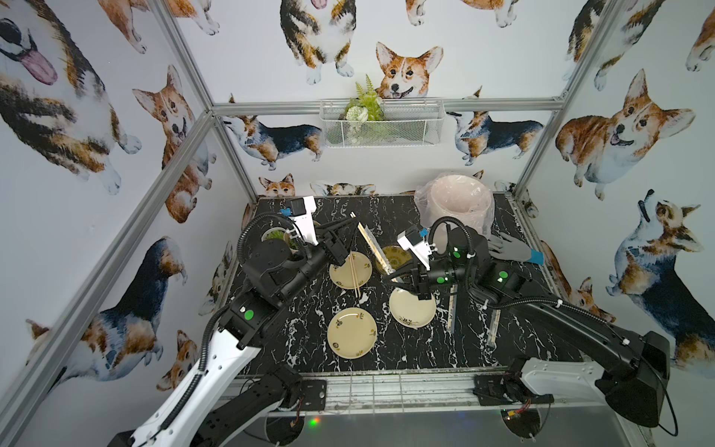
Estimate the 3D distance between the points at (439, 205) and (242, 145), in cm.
77.9
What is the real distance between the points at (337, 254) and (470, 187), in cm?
59.6
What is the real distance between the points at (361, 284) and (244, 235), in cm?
61.1
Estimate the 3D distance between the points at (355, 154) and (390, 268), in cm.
64.4
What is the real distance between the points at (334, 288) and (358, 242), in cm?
20.7
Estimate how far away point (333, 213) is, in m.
1.188
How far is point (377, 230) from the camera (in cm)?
112.3
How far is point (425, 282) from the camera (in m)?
0.564
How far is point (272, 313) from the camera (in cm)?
44.9
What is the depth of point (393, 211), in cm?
119.3
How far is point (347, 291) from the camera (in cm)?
95.4
